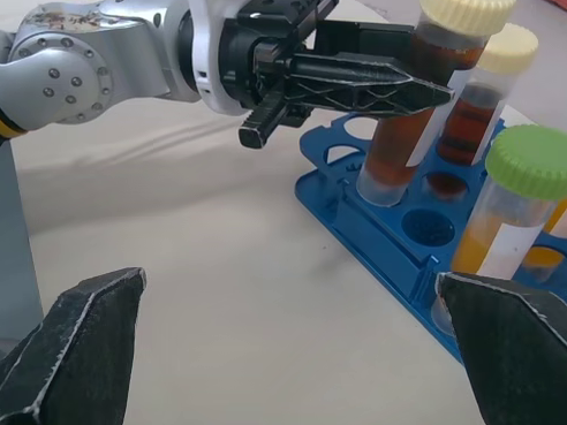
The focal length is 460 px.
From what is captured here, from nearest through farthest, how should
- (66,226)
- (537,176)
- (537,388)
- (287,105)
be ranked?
(537,388), (537,176), (287,105), (66,226)

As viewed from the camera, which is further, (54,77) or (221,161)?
(221,161)

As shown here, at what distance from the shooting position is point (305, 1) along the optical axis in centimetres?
23.1

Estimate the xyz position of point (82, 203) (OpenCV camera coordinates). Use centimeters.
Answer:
(-13.8, -0.6, 30.3)

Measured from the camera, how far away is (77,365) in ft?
0.207

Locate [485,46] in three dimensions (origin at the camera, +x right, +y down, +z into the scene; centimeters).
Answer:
(9.6, -7.9, 22.5)

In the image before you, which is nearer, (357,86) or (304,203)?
(357,86)

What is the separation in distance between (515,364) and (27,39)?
258 millimetres

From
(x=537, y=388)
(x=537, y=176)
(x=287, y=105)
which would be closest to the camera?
(x=537, y=388)

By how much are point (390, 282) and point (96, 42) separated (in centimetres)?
20.6

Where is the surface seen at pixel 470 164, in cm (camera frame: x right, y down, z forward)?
(11.3, -2.9, 28.3)

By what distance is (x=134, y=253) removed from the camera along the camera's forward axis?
0.276m

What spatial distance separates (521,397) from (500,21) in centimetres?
17.0

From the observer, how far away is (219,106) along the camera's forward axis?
23.8 cm

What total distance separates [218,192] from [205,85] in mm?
98

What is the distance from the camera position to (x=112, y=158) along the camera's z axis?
33.5cm

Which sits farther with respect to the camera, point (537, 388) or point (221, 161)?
point (221, 161)

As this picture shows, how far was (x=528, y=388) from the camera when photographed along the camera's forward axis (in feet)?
0.240

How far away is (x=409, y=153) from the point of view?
9.28 inches

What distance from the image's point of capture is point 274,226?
0.967ft

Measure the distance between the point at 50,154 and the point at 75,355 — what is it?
1.037ft

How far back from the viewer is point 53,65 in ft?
0.758

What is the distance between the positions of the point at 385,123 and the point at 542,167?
3.07 inches
